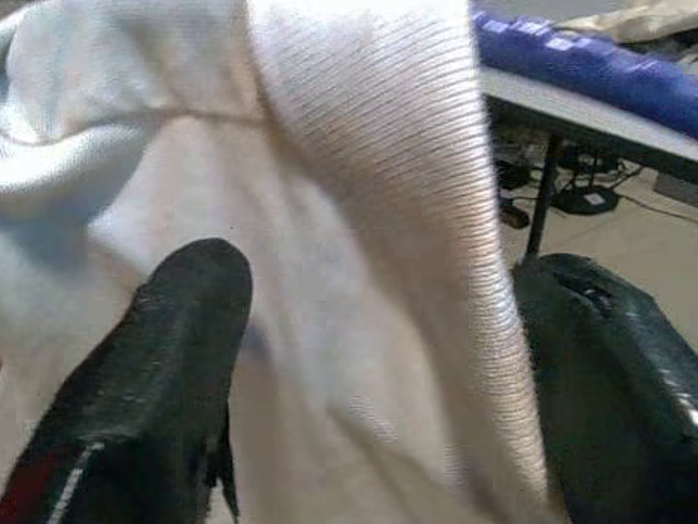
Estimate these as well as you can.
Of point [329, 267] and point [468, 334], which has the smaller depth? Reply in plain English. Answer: Going with point [468, 334].
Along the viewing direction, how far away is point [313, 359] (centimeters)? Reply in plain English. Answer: 11.6 cm from the camera.
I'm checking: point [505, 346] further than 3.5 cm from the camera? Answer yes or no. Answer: Yes.
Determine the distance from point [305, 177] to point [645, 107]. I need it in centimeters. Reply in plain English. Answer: ~5.0 cm
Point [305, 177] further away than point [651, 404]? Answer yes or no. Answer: Yes.
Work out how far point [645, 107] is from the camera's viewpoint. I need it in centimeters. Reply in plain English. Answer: About 8.0 cm.
